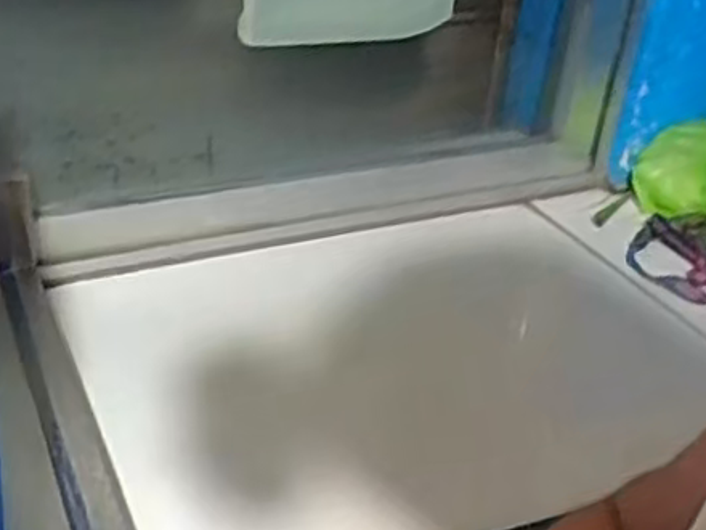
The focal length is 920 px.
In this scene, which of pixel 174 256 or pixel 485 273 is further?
pixel 485 273

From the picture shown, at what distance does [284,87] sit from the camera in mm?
1104

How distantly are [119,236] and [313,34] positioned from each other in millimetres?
279

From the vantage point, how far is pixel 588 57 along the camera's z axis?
1.103 metres

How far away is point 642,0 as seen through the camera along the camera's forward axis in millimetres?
1080

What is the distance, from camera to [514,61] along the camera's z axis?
4.151 ft

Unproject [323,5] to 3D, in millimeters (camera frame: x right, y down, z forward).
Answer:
(-29, -248, 879)

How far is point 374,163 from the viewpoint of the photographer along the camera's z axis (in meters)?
1.041

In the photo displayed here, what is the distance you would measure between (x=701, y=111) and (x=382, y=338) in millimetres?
462

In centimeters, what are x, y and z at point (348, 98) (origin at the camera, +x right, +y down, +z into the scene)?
(-0.6, -21.4, 119.5)

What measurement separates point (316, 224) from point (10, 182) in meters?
0.350

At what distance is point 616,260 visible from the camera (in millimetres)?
1146

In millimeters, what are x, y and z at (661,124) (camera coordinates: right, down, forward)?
(358, -168, 1162)

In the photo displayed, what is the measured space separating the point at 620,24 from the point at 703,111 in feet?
0.526

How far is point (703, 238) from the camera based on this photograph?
1082mm

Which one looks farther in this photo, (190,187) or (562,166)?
(562,166)

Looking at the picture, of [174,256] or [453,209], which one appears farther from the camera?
[453,209]

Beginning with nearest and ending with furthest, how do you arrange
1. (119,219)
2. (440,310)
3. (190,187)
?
1. (119,219)
2. (190,187)
3. (440,310)

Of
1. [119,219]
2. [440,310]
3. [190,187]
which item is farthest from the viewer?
[440,310]

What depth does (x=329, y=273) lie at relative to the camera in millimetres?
1045

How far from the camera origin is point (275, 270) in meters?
1.014

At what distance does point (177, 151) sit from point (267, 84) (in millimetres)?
187

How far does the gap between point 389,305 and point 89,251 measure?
36.0 centimetres
